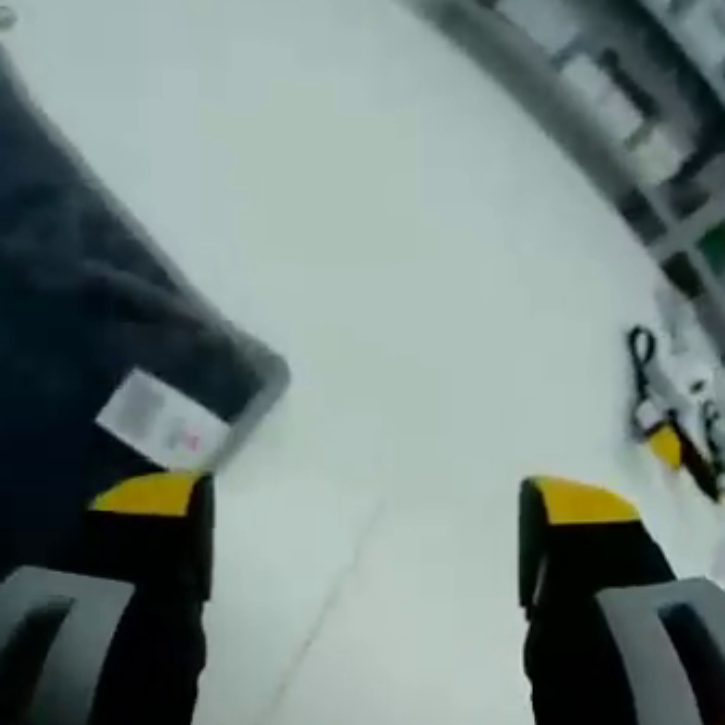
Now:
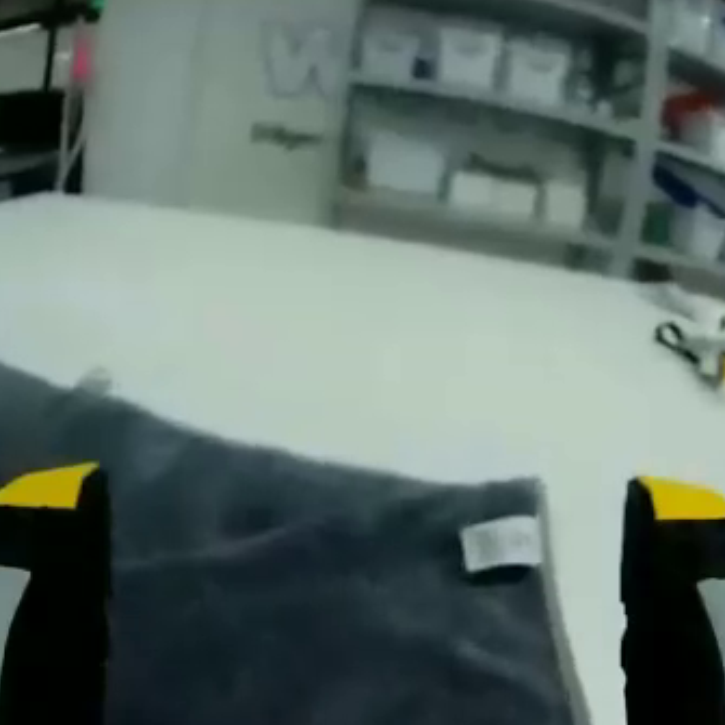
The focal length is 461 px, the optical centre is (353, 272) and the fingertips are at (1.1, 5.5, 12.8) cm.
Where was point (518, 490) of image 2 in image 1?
[247, 368]
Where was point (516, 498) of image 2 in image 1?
[233, 378]
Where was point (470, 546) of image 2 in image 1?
[121, 395]
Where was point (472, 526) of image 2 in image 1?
[146, 376]
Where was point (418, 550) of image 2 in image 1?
[71, 351]
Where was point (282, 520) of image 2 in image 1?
out of view
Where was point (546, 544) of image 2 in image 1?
[217, 465]
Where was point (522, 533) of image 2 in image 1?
[188, 432]
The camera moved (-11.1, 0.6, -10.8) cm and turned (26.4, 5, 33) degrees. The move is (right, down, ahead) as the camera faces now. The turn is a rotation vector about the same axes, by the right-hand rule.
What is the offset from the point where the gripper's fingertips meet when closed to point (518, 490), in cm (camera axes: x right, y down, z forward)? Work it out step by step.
Same point in image 1: (247, 368)
Lens distortion: too large to triangulate
Depth by eye ≈ 25.8 cm
Right of the camera ≈ 10.6 cm
Down from the camera ≈ 14.0 cm
Offset = (right, down, depth) - fingertips = (10.6, 14.0, 25.8) - (1.1, 5.5, 12.8) = (9.5, 8.5, 13.0) cm
Between the fingers? no
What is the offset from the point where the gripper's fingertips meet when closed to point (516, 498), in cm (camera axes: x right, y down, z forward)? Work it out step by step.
Same point in image 1: (233, 378)
Lens distortion: too large to triangulate
Depth by eye ≈ 25.1 cm
Right of the camera ≈ 10.2 cm
Down from the camera ≈ 14.2 cm
Offset = (right, down, depth) - fingertips = (10.2, 14.2, 25.1) - (1.1, 5.5, 12.8) = (9.1, 8.7, 12.3) cm
Between the fingers? no
